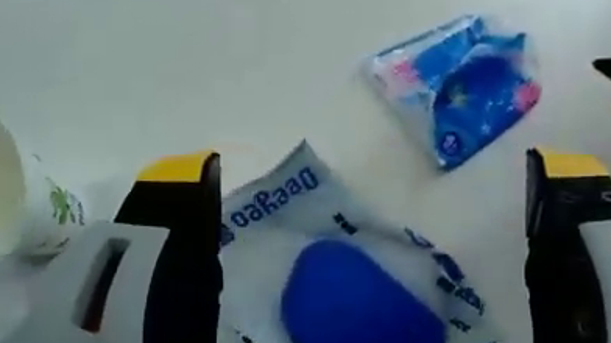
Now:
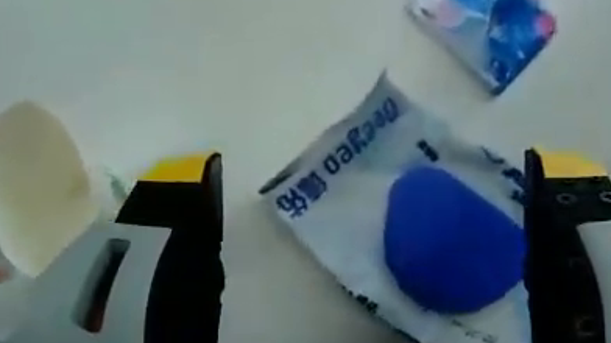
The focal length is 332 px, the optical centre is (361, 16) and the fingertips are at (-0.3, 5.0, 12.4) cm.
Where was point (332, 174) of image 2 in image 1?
[241, 227]
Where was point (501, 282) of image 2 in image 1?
out of view
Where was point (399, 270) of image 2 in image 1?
[295, 337]
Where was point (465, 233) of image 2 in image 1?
[370, 312]
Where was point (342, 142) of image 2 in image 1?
[250, 202]
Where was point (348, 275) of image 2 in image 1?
[246, 323]
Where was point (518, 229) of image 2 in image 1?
[434, 317]
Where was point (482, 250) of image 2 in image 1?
[385, 331]
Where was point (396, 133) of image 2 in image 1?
[312, 201]
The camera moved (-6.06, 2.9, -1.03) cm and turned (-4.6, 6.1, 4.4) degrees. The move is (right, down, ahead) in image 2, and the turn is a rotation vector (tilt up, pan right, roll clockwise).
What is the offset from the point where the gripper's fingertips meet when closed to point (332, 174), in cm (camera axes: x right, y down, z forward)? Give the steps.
Match in image 1: (241, 227)
Lens distortion: too large to triangulate
Estimated depth ~ 16.5 cm
Right of the camera ~ -1.5 cm
Down from the camera ~ 8.6 cm
From the fingertips = (right, down, depth) - fingertips = (-1.5, 8.6, 16.5) - (-0.3, 5.0, 12.4) = (-1.2, 3.6, 4.1) cm
If I closed now, would that point be between the fingertips? no
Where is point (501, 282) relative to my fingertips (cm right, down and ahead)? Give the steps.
Match in image 1: out of view, so can't triangulate
Estimated depth ~ 13.8 cm
Right of the camera ~ 8.4 cm
Down from the camera ~ 16.1 cm
From the fingertips = (right, down, depth) - fingertips = (8.4, 16.1, 13.8) - (-0.3, 5.0, 12.4) = (8.7, 11.1, 1.4) cm
If I closed now, would that point be between the fingertips? no
